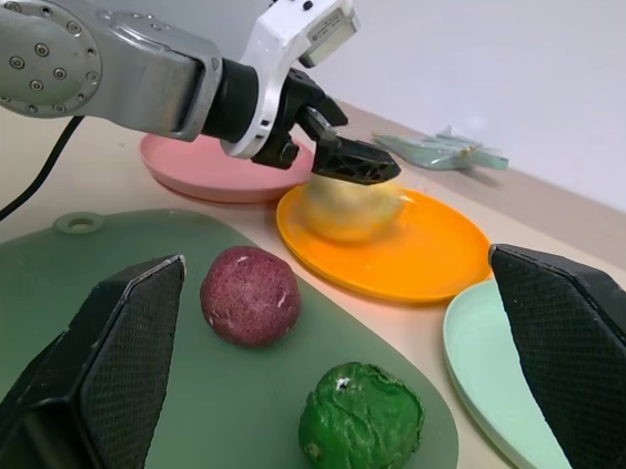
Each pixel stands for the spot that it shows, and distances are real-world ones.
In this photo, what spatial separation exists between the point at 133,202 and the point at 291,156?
0.165 metres

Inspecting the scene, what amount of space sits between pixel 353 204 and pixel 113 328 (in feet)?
1.028

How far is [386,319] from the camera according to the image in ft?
1.038

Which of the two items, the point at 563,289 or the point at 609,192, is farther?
the point at 609,192

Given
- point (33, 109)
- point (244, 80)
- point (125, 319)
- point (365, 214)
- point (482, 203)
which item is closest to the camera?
point (125, 319)

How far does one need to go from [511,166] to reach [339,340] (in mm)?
528

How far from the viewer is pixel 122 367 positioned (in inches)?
2.58

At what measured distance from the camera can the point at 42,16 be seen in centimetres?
18.8

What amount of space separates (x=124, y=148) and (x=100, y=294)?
467mm

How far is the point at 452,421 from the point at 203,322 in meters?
0.159

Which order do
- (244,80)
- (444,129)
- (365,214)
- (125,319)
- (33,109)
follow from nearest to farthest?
(125,319) < (33,109) < (244,80) < (365,214) < (444,129)

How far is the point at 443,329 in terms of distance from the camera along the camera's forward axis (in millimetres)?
290

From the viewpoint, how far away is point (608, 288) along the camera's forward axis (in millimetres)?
72

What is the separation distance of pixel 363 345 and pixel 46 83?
0.758ft

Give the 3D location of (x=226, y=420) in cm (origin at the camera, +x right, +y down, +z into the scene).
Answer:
(-4.4, 9.6, 22.1)

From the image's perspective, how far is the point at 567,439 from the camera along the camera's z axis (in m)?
0.074

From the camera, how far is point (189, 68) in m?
0.240

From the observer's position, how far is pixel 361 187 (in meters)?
0.366

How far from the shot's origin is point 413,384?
0.866 ft

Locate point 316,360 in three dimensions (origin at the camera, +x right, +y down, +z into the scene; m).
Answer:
(0.002, 0.077, 0.267)

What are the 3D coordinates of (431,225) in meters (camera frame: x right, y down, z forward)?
(0.117, -0.009, 0.442)

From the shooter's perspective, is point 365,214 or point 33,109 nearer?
point 33,109
